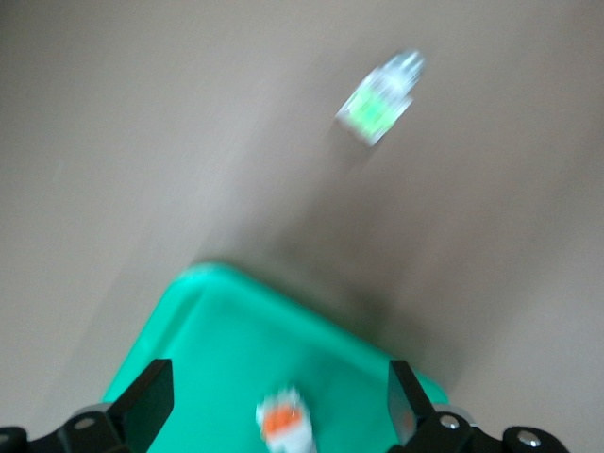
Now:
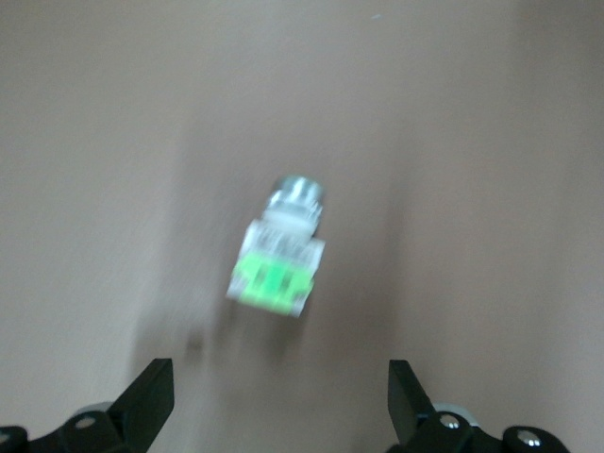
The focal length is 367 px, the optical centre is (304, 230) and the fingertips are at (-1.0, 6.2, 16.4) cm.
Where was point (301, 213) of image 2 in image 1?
[407, 75]
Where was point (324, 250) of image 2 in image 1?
[410, 105]
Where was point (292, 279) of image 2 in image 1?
[382, 116]
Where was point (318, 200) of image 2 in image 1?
[420, 71]
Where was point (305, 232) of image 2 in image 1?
[404, 89]
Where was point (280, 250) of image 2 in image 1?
[384, 94]
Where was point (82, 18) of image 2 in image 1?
out of view
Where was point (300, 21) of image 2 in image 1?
out of view
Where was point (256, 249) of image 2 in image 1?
[371, 88]
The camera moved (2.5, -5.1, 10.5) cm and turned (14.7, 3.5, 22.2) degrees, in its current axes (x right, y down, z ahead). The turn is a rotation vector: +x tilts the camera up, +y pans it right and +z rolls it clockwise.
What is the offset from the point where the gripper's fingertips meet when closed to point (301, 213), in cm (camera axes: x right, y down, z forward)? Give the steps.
In image 1: (407, 75)
Lens distortion: small
Without the rotation = (407, 75) rotated by (-14.7, -3.5, -22.2) degrees = (334, 156)
Parallax in y = 156 - 213 = -57 px
Pixels from centre = 156 - 230 = -74 px
Depth = (focal length * move down - pixels from centre * move ahead) / parallax = (367 * (-5.1) - (-74) * 10.5) / (-57) = (-1871.7 - (-777)) / (-57) = -1094.7 / (-57) = 19.2 cm
Right of the camera = (x - centre x) * depth / focal length = (301 - 304) * 19.2 / 367 = -0.2 cm
Down from the camera = (y - centre y) * depth / focal length = (213 - 230) * 19.2 / 367 = -0.9 cm
Offset = (right, down, depth) - fingertips = (-0.2, -0.9, 19.2) - (-1.0, 6.2, 16.4) = (0.8, -7.1, 2.8) cm
Between the fingers? no
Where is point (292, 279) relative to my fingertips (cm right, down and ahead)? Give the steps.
In image 1: (382, 116)
Lens distortion: small
Without the rotation = (382, 116) rotated by (-14.7, -3.5, -22.2) degrees = (328, 197)
Parallax in y = 197 - 279 = -82 px
Pixels from centre = 197 - 230 = -33 px
Depth = (focal length * move down - pixels from centre * move ahead) / parallax = (367 * (-5.1) - (-33) * 10.5) / (-82) = (-1871.7 - (-346.5)) / (-82) = -1525.2 / (-82) = 18.6 cm
Right of the camera = (x - centre x) * depth / focal length = (292 - 304) * 18.6 / 367 = -0.6 cm
Down from the camera = (y - centre y) * depth / focal length = (279 - 230) * 18.6 / 367 = 2.5 cm
Offset = (right, down, depth) - fingertips = (-0.6, 2.5, 18.6) - (-1.0, 6.2, 16.4) = (0.4, -3.7, 2.2) cm
Between the fingers? no
